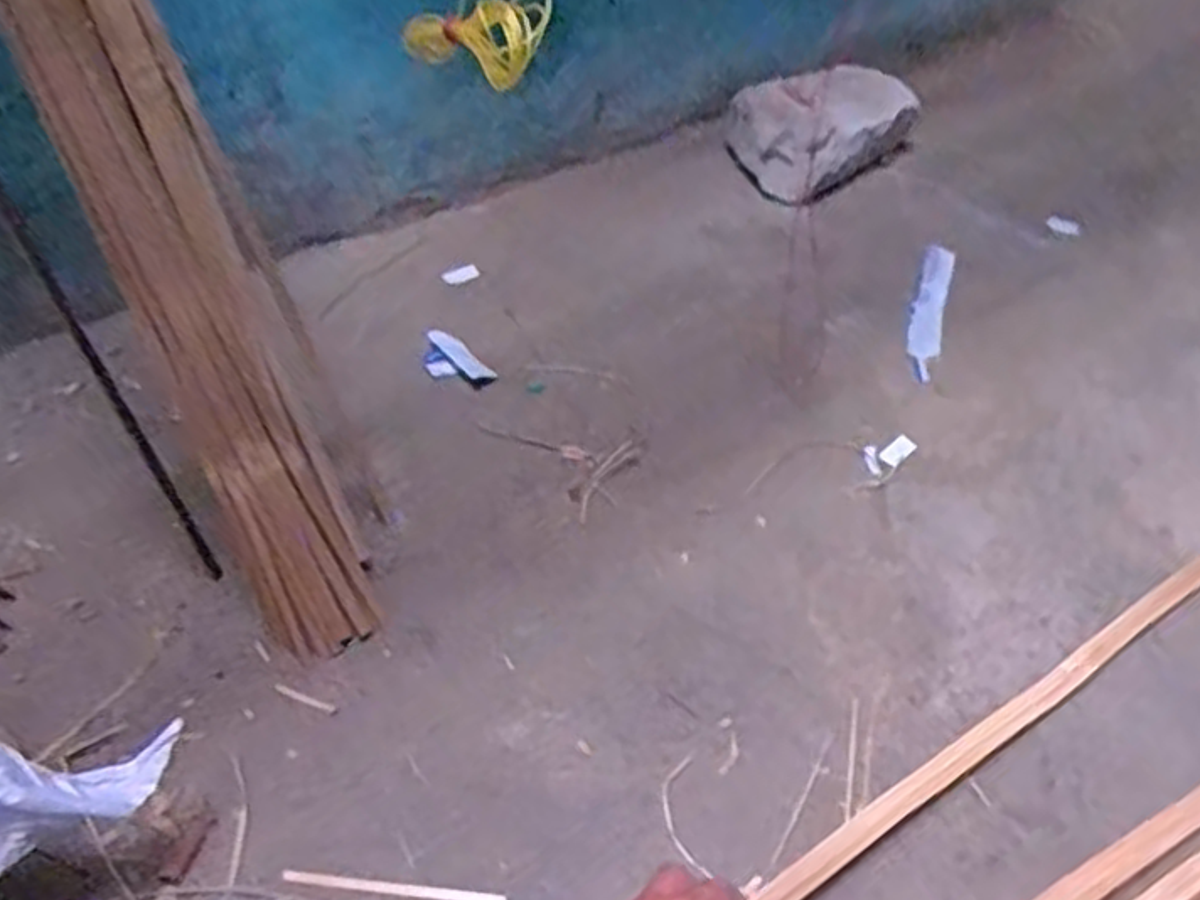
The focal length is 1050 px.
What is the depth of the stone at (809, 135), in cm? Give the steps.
Edges: (739, 169), (894, 76)
Real size ~ 20.1 cm
Size in pixels = sqrt((894 - 739)**2 + (169 - 76)**2) = 181 px
Depth = focal length * real size / size in pixels = 1050 * 20.1 / 181 = 116.6 cm
